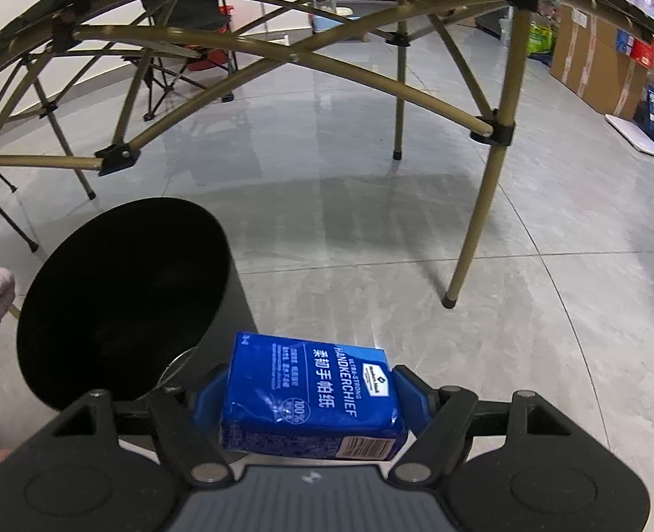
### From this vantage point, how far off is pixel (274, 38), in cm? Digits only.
153.2

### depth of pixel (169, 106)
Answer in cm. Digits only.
115.2

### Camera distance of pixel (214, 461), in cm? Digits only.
5.7

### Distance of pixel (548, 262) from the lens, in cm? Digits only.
59.8

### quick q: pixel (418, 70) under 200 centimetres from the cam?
Yep

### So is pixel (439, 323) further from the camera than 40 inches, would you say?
Nope

